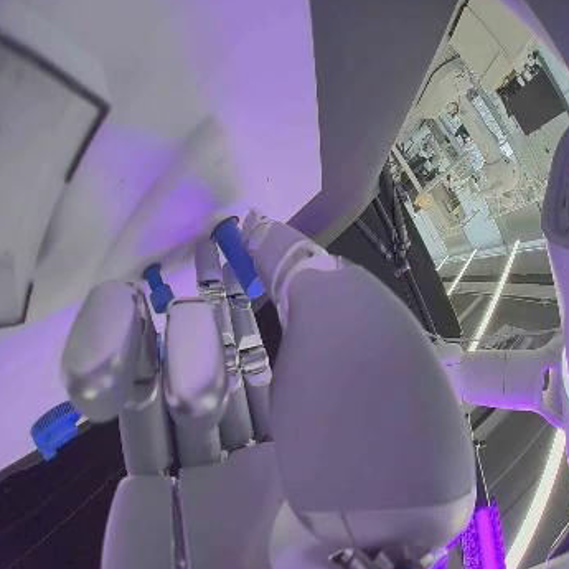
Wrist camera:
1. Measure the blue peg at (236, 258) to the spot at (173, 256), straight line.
4 centimeters
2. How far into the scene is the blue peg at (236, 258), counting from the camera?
13 centimeters
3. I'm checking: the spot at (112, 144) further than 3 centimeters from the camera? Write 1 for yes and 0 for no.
1
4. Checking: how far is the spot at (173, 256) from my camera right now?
12 centimeters
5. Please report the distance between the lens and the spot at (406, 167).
239 centimeters
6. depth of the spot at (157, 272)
11 centimeters
